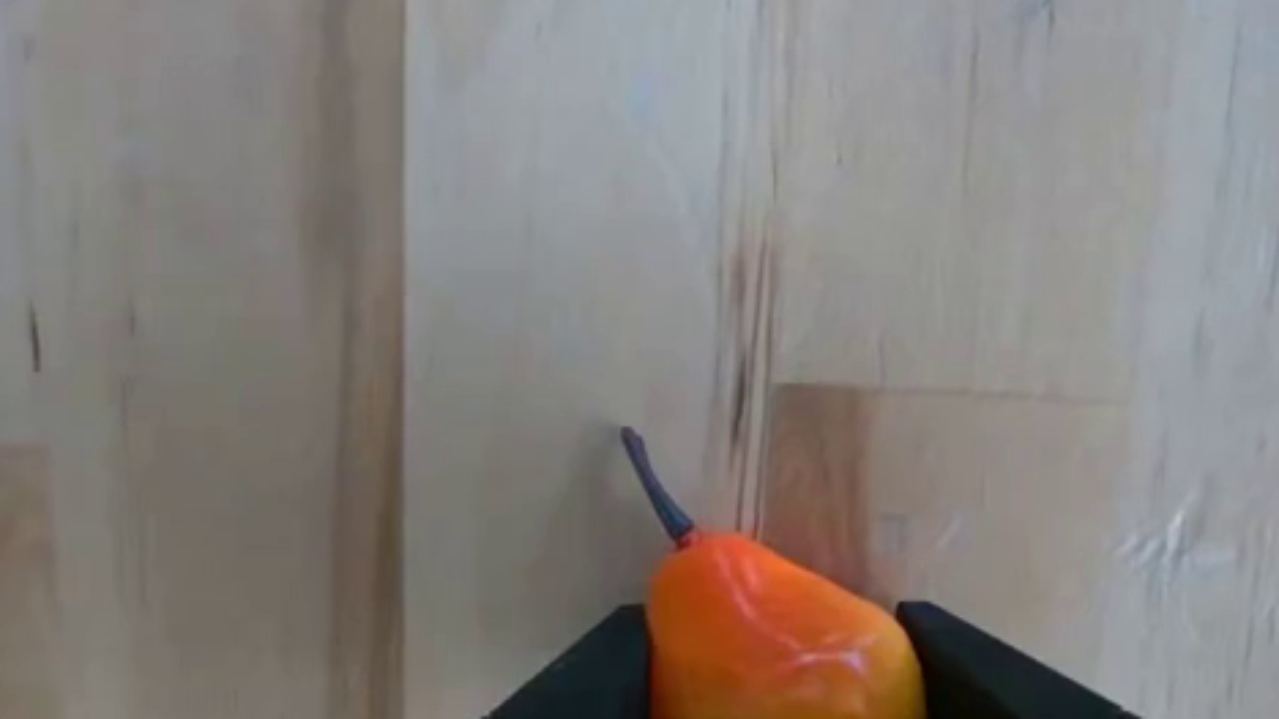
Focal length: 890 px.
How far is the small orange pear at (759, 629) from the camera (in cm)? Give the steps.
Real span ≈ 2.5 cm
Opposite edges: (650, 639), (893, 617)
Span in pixels = sqrt((893 - 650)^2 + (639 - 617)^2) = 244 px
Depth = focal length * real span / span in pixels = 890 * 2.5 / 244 = 9.1 cm
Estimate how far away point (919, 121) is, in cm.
10.1
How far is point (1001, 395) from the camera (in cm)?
10.6
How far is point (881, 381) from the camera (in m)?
0.10
